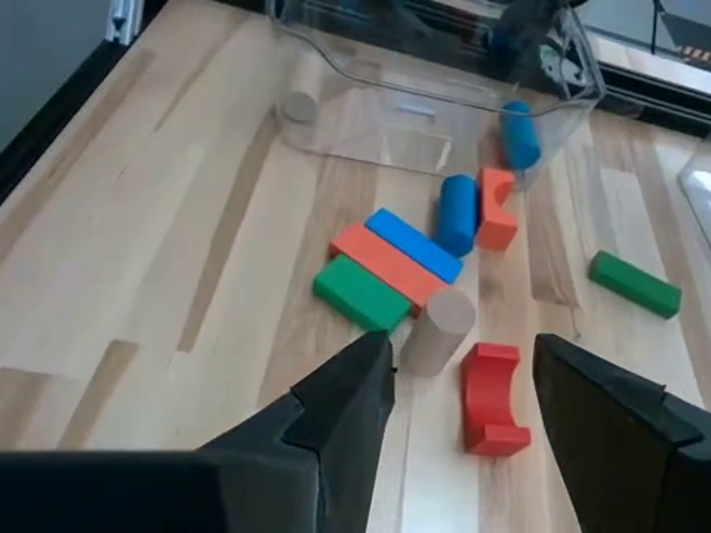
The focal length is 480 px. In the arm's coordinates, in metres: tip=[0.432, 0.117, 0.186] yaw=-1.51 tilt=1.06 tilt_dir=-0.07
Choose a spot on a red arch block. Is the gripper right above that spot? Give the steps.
Red arch block: pixel (495, 437)
Spot straight below the gripper: (358, 523)
Error right in the image: about 0.069 m
Error up in the image: about 0.041 m
Image right, in the arm's axes = (cos(yaw), sin(yaw)) = (cos(-1.51), sin(-1.51)) = (0.061, -0.998)
Image up, in the arm's axes = (-sin(yaw), cos(yaw)) = (0.998, 0.061)
Move = error right * image right + error up * image up = 0.069 * (0.061, -0.998) + 0.041 * (0.998, 0.061) = (0.045, -0.066) m
Goal = tip + move = (0.432, 0.117) + (0.045, -0.066) = (0.477, 0.051) m
Distance to move = sqrt(0.045^2 + (-0.066)^2) = 0.080 m
Lined up (within 0.02 m)? 0.080 >= 0.02, so no
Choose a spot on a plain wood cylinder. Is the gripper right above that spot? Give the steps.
Plain wood cylinder: pixel (443, 326)
Spot straight below the gripper: (358, 523)
Error right in the image: about 0.031 m
Error up in the image: about 0.087 m
Image right, in the arm's axes = (cos(yaw), sin(yaw)) = (cos(-1.51), sin(-1.51)) = (0.061, -0.998)
Image up, in the arm's axes = (-sin(yaw), cos(yaw)) = (0.998, 0.061)
Move = error right * image right + error up * image up = 0.031 * (0.061, -0.998) + 0.087 * (0.998, 0.061) = (0.089, -0.026) m
Goal = tip + move = (0.432, 0.117) + (0.089, -0.026) = (0.521, 0.091) m
Distance to move = sqrt(0.089^2 + (-0.026)^2) = 0.093 m
Lined up (within 0.02 m)? 0.093 >= 0.02, so no
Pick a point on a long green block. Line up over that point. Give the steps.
Long green block: pixel (616, 274)
Spot straight below the gripper: (358, 523)
Error right in the image: about 0.190 m
Error up in the image: about 0.187 m
Image right, in the arm's axes = (cos(yaw), sin(yaw)) = (cos(-1.51), sin(-1.51)) = (0.061, -0.998)
Image up, in the arm's axes = (-sin(yaw), cos(yaw)) = (0.998, 0.061)
Move = error right * image right + error up * image up = 0.190 * (0.061, -0.998) + 0.187 * (0.998, 0.061) = (0.198, -0.178) m
Goal = tip + move = (0.432, 0.117) + (0.198, -0.178) = (0.630, -0.061) m
Distance to move = sqrt(0.198^2 + (-0.178)^2) = 0.266 m
Lined up to begin with (within 0.02 m)? 0.266 >= 0.02, so no
